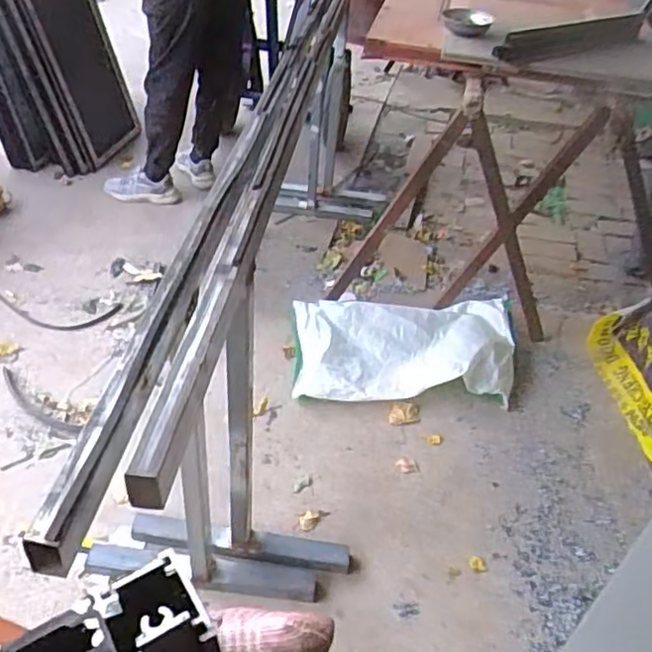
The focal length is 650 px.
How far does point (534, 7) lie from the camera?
7.769 feet

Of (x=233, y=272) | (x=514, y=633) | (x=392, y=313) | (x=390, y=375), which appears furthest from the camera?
(x=392, y=313)

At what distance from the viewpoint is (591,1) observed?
92.97 inches

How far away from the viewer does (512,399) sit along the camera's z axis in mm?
1879

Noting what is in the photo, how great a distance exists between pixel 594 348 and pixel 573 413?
10.42 inches

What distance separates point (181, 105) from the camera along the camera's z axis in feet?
8.403

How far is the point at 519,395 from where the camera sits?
1.893m

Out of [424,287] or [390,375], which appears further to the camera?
[424,287]

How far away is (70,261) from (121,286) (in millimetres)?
265

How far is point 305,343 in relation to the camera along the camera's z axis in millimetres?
1958

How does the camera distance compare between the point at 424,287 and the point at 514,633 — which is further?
the point at 424,287

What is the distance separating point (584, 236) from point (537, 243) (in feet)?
0.872

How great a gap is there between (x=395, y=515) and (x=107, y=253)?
1429 millimetres

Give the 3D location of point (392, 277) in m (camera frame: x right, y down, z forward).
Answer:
(0.240, -0.172, 2.318)

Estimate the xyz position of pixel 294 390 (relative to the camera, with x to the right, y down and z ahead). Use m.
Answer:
(-0.089, 0.185, 1.848)

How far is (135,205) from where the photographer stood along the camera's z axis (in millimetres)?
2619

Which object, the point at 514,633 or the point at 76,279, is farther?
the point at 76,279

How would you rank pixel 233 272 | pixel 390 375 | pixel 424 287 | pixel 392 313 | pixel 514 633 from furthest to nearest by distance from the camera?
pixel 424 287 → pixel 392 313 → pixel 390 375 → pixel 514 633 → pixel 233 272

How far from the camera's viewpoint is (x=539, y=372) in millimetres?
1976

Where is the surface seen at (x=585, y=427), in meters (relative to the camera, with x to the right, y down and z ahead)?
(0.722, 0.283, 1.802)

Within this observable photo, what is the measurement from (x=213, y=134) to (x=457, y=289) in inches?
50.43

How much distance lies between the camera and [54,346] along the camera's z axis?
6.469 ft

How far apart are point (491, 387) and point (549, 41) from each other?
3.095ft
